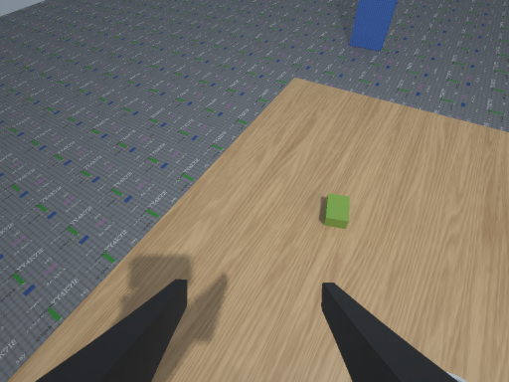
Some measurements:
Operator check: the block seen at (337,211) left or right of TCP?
right
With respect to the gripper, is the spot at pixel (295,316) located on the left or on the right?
right
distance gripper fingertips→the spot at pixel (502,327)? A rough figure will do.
roughly 39 centimetres
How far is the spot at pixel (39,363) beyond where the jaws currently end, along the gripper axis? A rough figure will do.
roughly 19 centimetres
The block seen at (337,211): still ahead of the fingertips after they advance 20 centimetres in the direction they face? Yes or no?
yes
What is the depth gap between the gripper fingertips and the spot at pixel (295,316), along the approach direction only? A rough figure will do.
roughly 21 centimetres
